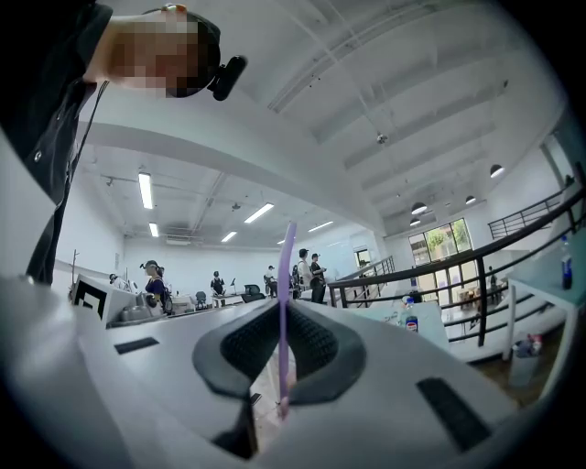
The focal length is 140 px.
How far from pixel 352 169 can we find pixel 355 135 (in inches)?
47.48

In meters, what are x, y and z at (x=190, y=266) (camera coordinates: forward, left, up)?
(5.058, 4.138, -1.378)

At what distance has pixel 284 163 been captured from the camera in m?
1.443

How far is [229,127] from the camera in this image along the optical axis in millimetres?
1034

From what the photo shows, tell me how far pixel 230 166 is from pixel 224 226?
201.56 inches

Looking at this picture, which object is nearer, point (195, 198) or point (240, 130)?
point (240, 130)

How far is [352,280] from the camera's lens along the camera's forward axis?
140.3cm

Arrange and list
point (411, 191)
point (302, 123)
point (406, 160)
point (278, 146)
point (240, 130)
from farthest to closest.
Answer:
point (411, 191) → point (406, 160) → point (302, 123) → point (278, 146) → point (240, 130)

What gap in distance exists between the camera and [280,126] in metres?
1.665

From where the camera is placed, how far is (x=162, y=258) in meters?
4.348

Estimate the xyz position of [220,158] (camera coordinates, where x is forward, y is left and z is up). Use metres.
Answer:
(0.976, 0.558, 0.614)

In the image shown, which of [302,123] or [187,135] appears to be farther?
[302,123]

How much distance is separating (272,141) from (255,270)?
6.429 metres

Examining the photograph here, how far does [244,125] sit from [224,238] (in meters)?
4.564

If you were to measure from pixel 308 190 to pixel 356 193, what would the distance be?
101.52 inches

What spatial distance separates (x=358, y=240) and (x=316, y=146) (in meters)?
4.655

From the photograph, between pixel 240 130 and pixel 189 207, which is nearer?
pixel 240 130

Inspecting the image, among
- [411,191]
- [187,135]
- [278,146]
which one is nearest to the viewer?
[187,135]

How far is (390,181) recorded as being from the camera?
160.35 inches

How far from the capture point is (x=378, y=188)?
4431 millimetres

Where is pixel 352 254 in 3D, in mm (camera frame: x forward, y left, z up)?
(5548, -2677, -881)

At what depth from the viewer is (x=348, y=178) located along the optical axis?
11.170 feet

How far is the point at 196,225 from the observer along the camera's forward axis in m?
4.621
